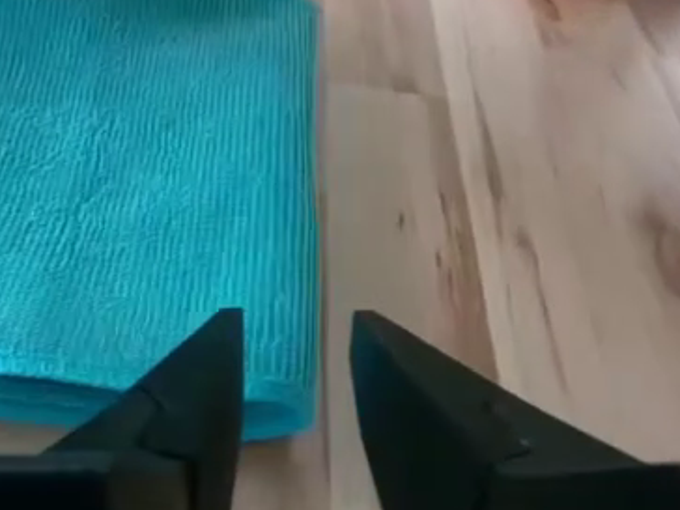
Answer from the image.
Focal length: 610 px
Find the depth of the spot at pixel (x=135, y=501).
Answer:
3.5 cm
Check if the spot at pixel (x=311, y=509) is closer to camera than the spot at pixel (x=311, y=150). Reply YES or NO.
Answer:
YES
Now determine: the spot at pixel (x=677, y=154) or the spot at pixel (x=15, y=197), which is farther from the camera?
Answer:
the spot at pixel (x=677, y=154)
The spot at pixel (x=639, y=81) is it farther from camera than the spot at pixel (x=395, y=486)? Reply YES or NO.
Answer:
YES
